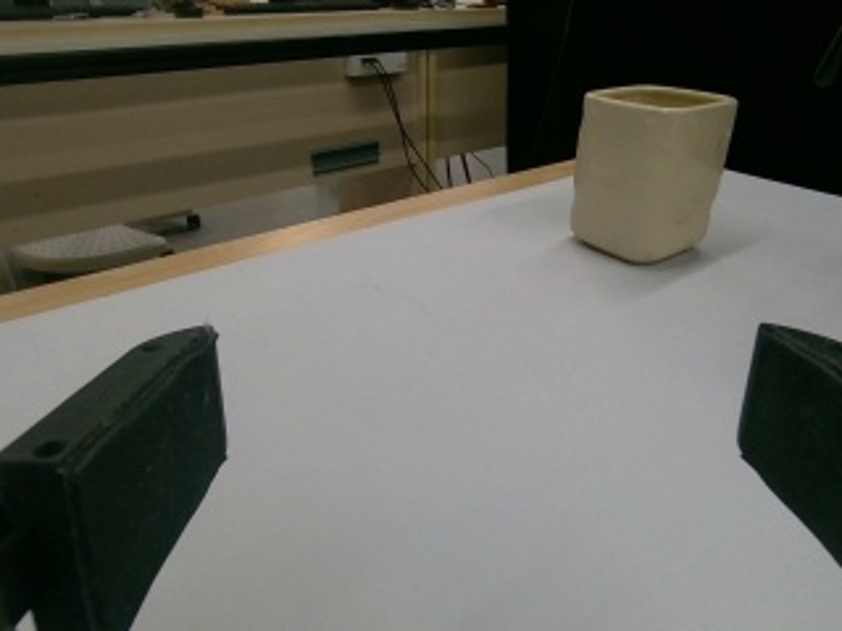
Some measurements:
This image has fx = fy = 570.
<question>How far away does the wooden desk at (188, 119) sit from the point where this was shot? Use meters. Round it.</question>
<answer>1.31 m.</answer>
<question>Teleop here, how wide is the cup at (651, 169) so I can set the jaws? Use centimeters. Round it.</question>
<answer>10 cm wide.</answer>
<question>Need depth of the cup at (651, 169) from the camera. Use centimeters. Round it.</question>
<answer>Roughly 37 cm.</answer>
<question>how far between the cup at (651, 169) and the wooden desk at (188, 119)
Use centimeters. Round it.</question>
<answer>Somewhere around 122 cm.</answer>
